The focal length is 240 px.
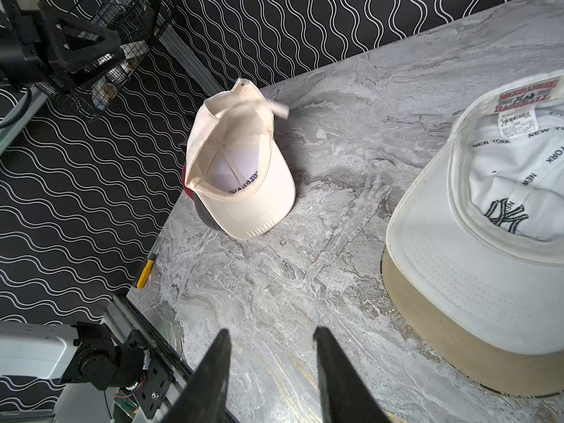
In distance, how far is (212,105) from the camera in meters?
0.44

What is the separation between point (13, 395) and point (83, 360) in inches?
16.37

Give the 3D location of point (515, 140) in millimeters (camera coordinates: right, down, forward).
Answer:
(267, -77, 278)

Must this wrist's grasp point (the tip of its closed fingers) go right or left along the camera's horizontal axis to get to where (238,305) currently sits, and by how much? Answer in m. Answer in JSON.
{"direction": "left", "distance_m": 0.078}

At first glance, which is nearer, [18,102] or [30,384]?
[18,102]

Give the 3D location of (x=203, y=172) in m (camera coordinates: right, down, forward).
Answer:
(-0.155, -0.072, 0.457)

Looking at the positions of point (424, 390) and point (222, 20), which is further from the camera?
point (222, 20)

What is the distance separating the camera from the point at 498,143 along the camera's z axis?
0.28 m

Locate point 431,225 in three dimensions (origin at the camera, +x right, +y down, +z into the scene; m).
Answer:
(0.175, 0.014, 0.283)

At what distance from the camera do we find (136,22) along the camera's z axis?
59.6 centimetres

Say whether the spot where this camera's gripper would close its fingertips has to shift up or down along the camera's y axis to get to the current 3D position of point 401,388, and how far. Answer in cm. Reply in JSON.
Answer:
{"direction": "down", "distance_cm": 12.6}

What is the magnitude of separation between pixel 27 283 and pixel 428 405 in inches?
32.33

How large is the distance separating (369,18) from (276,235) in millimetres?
485

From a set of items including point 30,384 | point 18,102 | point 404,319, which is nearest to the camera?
point 404,319

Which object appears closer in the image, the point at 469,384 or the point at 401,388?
the point at 469,384

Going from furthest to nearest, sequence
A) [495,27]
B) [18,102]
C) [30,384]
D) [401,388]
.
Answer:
[30,384] > [18,102] > [495,27] > [401,388]

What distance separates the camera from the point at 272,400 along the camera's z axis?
1.061ft

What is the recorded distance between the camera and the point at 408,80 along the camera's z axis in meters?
0.44

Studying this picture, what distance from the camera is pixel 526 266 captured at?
237 millimetres

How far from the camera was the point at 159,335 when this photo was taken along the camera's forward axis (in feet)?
1.67

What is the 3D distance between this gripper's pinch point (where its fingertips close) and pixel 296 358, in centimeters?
27.4

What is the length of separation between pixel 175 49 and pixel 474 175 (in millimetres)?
895

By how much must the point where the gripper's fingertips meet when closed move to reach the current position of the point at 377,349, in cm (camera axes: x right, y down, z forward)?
(11.5, 10.3, 19.0)

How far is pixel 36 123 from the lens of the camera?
0.55 meters

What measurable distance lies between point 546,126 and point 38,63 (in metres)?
0.58

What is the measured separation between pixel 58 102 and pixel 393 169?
78.9 cm

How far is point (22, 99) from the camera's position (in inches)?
20.09
